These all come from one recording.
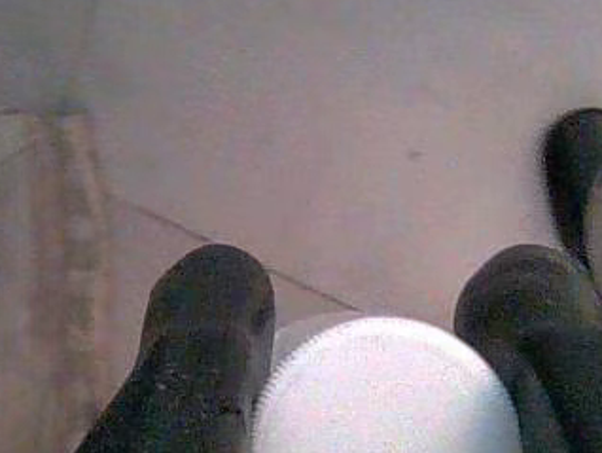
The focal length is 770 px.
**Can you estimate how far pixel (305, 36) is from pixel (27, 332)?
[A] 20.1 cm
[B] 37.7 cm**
B

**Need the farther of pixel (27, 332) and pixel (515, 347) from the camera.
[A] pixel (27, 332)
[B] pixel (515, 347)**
A

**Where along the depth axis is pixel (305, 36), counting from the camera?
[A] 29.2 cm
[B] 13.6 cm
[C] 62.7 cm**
C

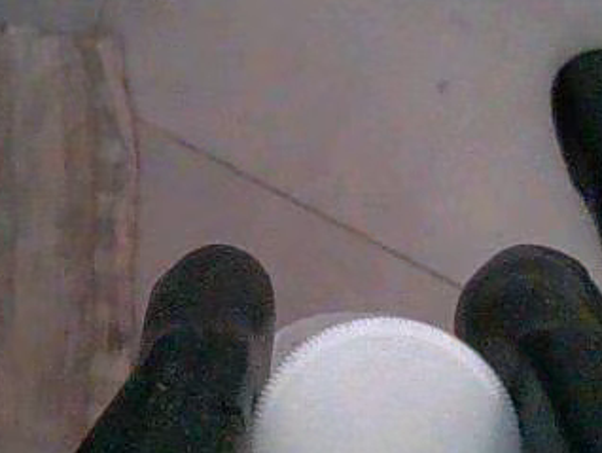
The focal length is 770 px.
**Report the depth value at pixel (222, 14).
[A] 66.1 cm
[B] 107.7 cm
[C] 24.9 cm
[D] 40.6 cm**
A

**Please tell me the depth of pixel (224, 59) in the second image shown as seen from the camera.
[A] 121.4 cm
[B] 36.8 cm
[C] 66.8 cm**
C

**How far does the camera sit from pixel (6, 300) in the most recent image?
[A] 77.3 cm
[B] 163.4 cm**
A

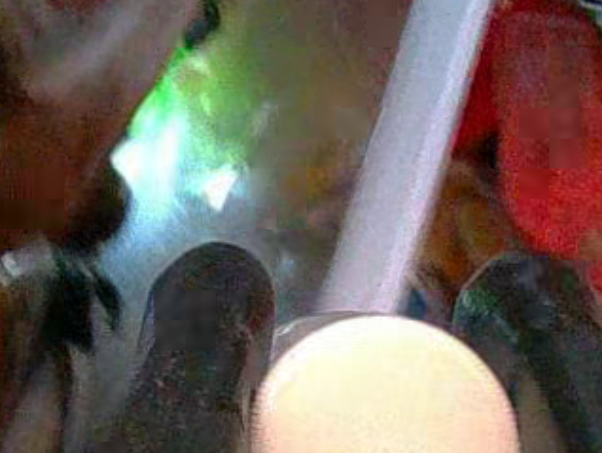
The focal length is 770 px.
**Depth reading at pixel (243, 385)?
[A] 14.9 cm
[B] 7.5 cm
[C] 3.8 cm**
B

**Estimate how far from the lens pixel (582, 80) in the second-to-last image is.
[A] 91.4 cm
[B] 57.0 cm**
B

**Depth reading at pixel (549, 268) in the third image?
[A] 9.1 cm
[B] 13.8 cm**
A

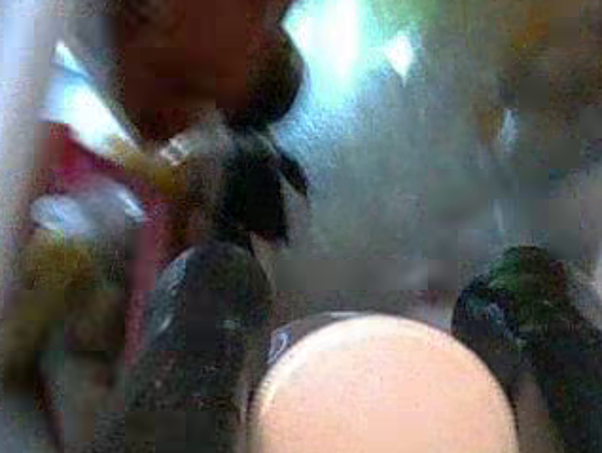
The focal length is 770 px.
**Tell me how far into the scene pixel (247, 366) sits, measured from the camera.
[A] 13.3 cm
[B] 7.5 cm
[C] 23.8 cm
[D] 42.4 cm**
B

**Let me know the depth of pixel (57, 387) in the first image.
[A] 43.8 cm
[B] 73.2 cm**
B

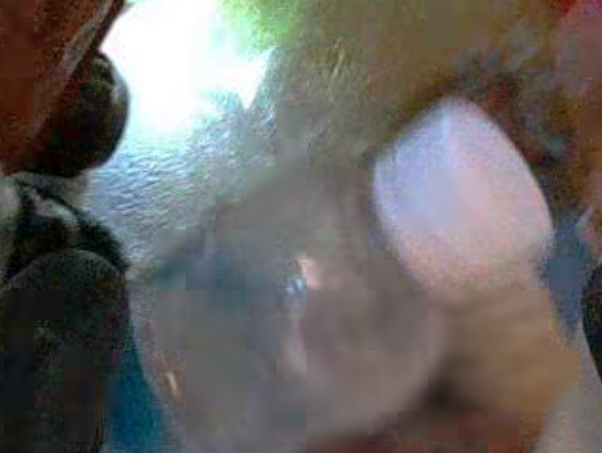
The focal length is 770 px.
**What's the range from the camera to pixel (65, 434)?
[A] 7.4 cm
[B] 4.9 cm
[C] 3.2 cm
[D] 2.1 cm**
A

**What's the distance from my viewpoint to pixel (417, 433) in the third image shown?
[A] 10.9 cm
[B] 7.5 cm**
B

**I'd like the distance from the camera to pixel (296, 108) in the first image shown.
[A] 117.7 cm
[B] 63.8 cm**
B

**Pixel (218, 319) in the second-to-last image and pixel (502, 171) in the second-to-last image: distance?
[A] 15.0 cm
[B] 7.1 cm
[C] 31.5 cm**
C

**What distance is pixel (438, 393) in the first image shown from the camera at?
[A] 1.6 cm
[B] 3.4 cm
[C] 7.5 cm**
C

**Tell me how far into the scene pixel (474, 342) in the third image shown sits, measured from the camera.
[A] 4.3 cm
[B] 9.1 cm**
B

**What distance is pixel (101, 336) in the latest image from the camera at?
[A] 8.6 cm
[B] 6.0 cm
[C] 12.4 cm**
A

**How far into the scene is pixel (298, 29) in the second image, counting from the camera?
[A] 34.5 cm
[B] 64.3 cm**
B

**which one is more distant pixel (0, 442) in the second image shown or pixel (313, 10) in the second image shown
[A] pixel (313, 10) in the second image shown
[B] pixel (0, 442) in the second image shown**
B

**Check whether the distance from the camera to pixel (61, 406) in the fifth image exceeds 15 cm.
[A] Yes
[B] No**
B

